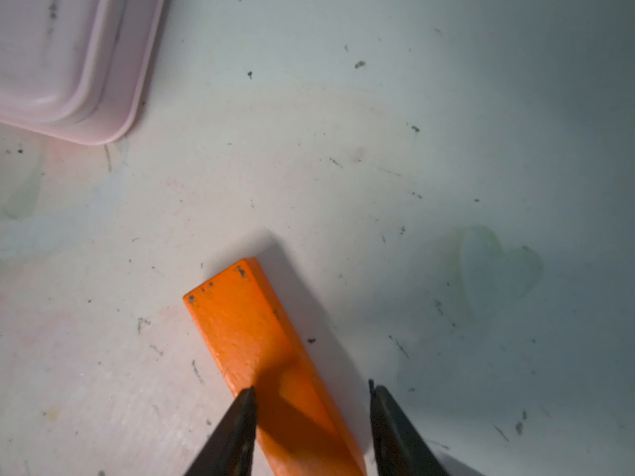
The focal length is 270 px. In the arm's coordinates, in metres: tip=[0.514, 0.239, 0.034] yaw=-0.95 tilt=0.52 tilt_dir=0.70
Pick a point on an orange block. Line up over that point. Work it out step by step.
Orange block: at (307, 442)
Spot straight below the gripper: (308, 399)
Gap right in the image ~ 0.000 m
Gap up in the image ~ -0.012 m
Image right, in the arm's axes = (cos(yaw), sin(yaw)) = (cos(-0.95), sin(-0.95)) = (0.582, -0.813)
Image up, in the arm's axes = (-sin(yaw), cos(yaw)) = (0.813, 0.582)
Move = gap right * image right + gap up * image up = 0.000 * (0.582, -0.813) + (-0.012) * (0.813, 0.582) = (-0.010, -0.007) m
Target = tip + move = (0.514, 0.239) + (-0.010, -0.007) = (0.504, 0.232) m
Distance to move = sqrt((-0.010)**2 + (-0.007)**2) = 0.012 m
Lined up before the move (within 0.02 m)? 0.012 < 0.02, so yes
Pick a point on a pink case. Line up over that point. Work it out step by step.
Pink case: at (37, 65)
Spot straight below the gripper: (308, 399)
Gap right in the image ~ -0.092 m
Gap up in the image ~ 0.107 m
Image right, in the arm's axes = (cos(yaw), sin(yaw)) = (cos(-0.95), sin(-0.95)) = (0.582, -0.813)
Image up, in the arm's axes = (-sin(yaw), cos(yaw)) = (0.813, 0.582)
Move = gap right * image right + gap up * image up = -0.092 * (0.582, -0.813) + 0.107 * (0.813, 0.582) = (0.033, 0.137) m
Target = tip + move = (0.514, 0.239) + (0.033, 0.137) = (0.547, 0.376) m
Distance to move = sqrt(0.033**2 + 0.137**2) = 0.141 m
Lined up before the move (within 0.02 m)? 0.141 >= 0.02, so no
